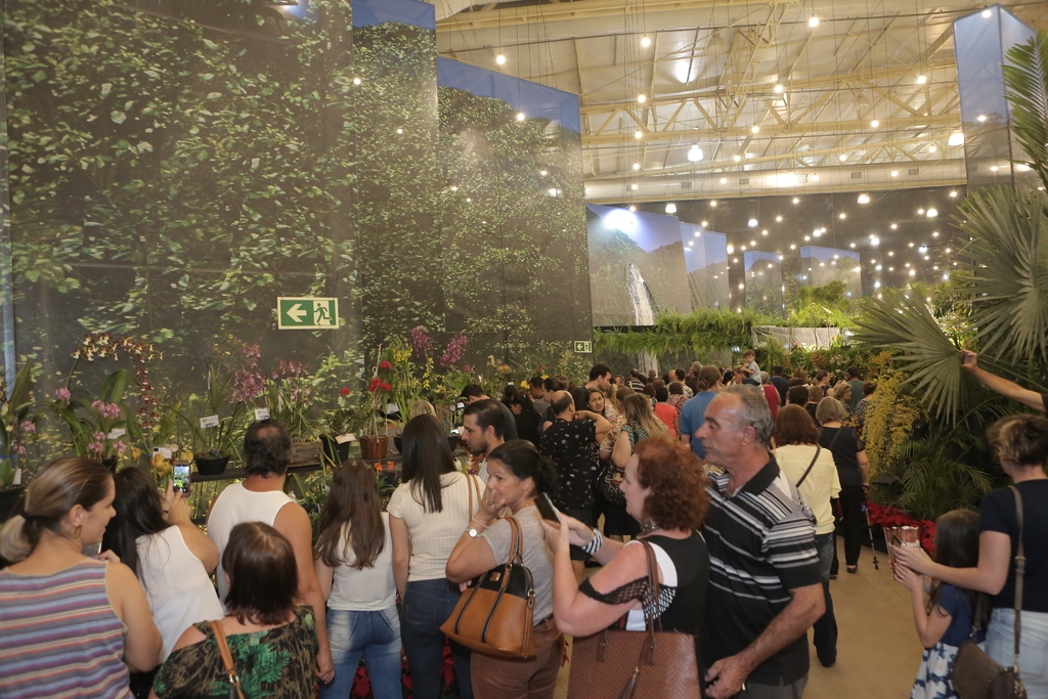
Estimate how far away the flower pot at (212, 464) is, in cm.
405.5
